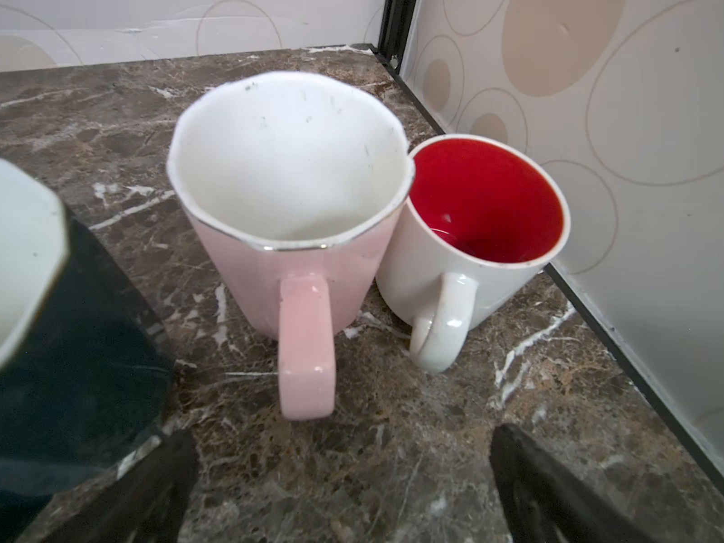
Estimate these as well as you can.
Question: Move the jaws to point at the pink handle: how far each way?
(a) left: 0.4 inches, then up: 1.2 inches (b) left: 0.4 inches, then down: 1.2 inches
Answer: (a)

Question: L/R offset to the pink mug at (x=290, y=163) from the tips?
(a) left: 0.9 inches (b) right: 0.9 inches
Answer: (a)

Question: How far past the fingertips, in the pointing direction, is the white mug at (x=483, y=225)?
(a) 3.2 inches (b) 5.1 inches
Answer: (b)

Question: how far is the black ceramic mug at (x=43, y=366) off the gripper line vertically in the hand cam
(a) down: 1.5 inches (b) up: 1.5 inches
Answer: (b)

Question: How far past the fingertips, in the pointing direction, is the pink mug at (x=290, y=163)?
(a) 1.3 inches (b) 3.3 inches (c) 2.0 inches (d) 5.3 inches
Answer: (b)

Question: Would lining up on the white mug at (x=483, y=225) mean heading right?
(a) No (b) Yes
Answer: (b)

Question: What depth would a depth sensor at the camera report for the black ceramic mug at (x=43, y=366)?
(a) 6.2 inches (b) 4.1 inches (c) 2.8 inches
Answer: (c)

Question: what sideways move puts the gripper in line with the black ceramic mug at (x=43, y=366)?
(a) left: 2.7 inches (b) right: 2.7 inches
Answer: (a)

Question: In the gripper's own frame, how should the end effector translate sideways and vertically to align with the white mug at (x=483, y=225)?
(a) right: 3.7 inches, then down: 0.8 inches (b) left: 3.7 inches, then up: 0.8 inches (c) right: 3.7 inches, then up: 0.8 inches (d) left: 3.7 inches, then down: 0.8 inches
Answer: (c)

